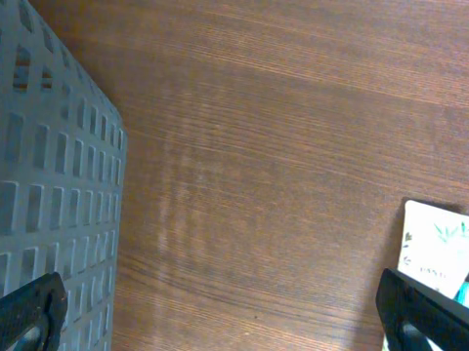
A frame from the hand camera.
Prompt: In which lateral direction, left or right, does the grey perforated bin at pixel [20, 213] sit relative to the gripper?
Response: Left

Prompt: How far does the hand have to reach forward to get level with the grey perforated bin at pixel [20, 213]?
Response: 7.1 centimetres

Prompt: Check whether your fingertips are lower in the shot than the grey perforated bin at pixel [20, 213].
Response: Yes

